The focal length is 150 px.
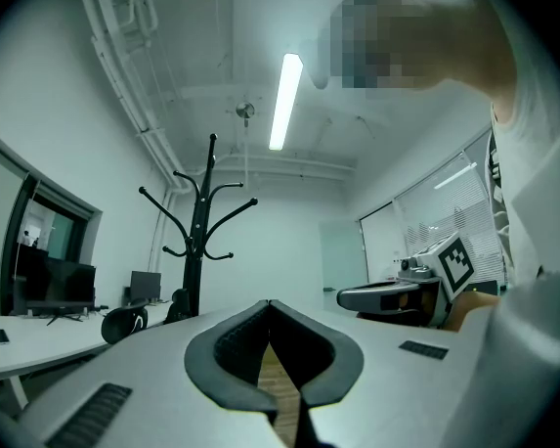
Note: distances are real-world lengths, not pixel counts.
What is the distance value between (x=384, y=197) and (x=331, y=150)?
142.5cm

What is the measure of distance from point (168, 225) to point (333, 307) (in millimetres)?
3560

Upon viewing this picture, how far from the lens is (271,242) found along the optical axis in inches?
108.29

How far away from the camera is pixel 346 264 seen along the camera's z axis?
113.60 inches

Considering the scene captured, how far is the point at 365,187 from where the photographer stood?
2.89 m

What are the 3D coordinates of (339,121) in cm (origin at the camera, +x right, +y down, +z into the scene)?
(107.5, -179.9, 224.5)

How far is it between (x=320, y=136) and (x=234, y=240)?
100.82 inches

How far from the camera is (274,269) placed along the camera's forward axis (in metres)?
2.60

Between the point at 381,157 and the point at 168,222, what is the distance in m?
4.24

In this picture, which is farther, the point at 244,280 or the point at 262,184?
the point at 262,184

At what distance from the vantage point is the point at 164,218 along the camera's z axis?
2.28 metres

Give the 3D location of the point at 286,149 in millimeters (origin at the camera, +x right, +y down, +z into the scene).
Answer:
(158, -1550, 2879)

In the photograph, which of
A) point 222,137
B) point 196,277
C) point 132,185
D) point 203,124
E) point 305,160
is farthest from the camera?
point 305,160

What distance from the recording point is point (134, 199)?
1.52 meters

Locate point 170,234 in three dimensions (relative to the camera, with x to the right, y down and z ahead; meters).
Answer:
(-2.074, 0.187, 2.367)

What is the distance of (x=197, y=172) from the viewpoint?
251.5cm

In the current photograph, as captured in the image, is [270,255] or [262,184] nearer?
[270,255]

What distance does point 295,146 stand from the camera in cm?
280.5

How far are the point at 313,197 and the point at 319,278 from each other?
173.6 cm

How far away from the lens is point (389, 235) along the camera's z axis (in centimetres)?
237.7

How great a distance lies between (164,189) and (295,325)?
3192 mm

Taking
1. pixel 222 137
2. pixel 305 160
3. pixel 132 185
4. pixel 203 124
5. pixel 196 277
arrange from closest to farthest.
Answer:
pixel 196 277
pixel 132 185
pixel 203 124
pixel 222 137
pixel 305 160

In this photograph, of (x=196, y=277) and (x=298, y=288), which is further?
(x=298, y=288)
